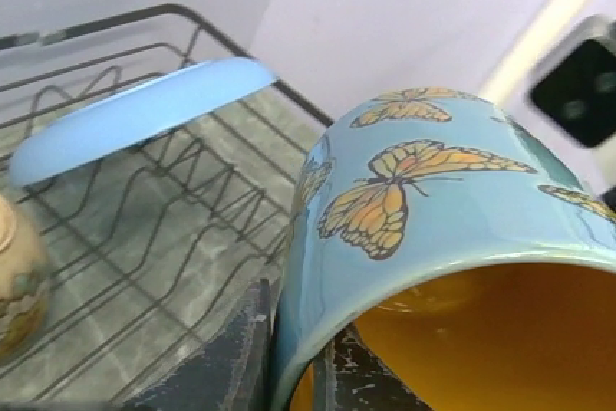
Prompt: Suppose the light-blue round plate at [144, 117] gets flicked horizontally so it crosses the whole picture before leaving. Does it go left or right?
Response: Right

Prompt: Which half of the photo could be discarded by mistake without losing the light-blue round plate at [144, 117], right or left?
Response: Right

